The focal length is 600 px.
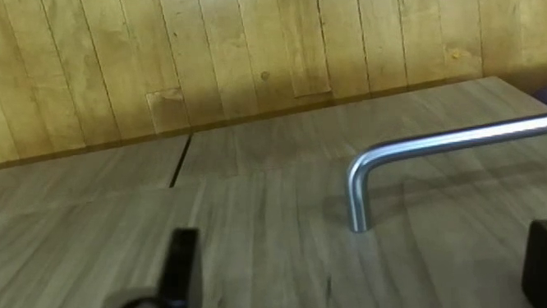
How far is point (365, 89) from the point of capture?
0.933 meters

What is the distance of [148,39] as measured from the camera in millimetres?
897

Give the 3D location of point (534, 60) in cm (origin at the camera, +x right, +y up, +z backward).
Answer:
(38.9, 13.9, -93.0)

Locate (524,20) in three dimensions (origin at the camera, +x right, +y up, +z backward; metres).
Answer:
(0.365, 0.193, -0.909)

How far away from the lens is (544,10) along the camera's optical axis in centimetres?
90.5

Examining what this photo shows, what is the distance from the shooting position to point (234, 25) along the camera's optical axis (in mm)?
895

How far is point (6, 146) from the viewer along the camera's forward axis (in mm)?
934

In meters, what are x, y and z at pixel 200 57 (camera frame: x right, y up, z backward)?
(-0.110, 0.143, -0.908)

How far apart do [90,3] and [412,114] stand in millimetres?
484

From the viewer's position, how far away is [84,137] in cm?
93.8

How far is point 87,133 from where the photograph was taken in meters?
0.936

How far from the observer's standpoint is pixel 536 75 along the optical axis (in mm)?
937

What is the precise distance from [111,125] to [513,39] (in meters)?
0.620

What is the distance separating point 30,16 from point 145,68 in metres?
0.180

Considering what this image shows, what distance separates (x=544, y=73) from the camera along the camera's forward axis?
937mm
